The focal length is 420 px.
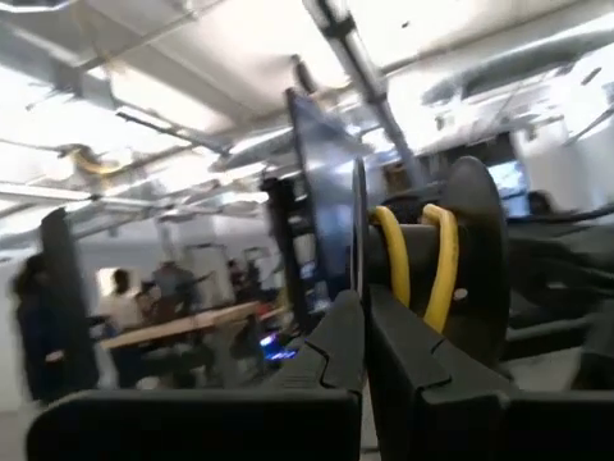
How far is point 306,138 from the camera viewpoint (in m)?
0.918

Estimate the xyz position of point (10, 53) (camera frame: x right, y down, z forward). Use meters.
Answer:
(-1.819, -1.091, 2.633)

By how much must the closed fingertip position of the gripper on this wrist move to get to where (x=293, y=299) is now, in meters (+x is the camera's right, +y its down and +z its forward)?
(-0.047, 0.145, 0.896)

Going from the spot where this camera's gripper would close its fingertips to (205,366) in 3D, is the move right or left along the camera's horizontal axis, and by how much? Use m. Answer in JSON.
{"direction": "left", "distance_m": 0.730}

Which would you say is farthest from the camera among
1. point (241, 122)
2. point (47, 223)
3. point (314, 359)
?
point (241, 122)

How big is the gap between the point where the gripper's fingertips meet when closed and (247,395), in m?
0.076

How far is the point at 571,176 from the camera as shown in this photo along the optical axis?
16.437ft

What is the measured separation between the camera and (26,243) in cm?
471.8

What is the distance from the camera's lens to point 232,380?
2.572 m

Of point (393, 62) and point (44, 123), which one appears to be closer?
point (44, 123)

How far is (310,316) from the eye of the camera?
0.978 metres

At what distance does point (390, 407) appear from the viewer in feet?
0.244

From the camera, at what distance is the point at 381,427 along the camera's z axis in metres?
0.081

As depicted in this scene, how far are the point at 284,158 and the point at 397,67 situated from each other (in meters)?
1.632

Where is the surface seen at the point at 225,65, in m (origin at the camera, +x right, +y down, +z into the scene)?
(-0.694, -1.416, 3.612)

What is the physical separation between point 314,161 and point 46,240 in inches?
51.74

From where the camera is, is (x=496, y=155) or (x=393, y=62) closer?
(x=393, y=62)

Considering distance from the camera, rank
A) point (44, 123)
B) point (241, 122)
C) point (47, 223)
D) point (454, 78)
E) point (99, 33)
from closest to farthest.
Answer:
point (47, 223) → point (99, 33) → point (44, 123) → point (454, 78) → point (241, 122)

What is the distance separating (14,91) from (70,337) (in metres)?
2.116

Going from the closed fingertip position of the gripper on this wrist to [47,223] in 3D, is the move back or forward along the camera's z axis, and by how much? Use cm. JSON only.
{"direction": "forward", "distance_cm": 159.3}

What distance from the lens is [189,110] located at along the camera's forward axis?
4.130 m

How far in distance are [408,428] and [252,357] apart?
3.272 metres

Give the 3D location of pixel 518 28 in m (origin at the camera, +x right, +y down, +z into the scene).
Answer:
(1.944, -1.849, 3.688)

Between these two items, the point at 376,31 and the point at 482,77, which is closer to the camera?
the point at 376,31

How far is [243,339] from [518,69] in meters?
3.593

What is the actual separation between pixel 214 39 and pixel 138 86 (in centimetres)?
83.6

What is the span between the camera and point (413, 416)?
2.42 inches
